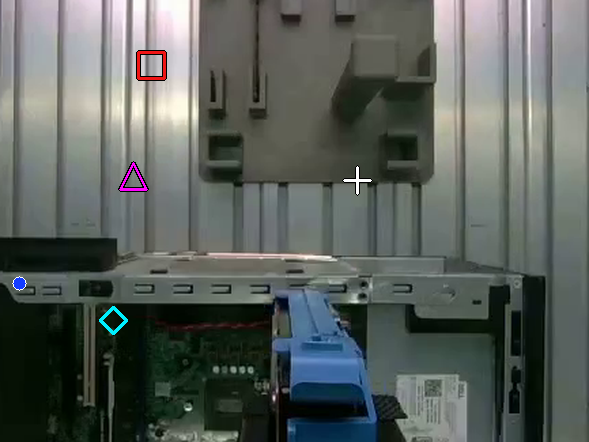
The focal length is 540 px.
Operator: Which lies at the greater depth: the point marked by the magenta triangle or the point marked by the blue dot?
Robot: the point marked by the magenta triangle
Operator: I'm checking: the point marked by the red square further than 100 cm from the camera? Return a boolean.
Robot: false
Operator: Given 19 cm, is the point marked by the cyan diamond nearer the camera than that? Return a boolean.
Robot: false
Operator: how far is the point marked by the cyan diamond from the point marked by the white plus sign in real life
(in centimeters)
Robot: 24.1 cm
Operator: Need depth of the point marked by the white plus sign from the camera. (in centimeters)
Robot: 48.0 cm
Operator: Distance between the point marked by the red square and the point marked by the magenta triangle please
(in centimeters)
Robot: 10.1 cm
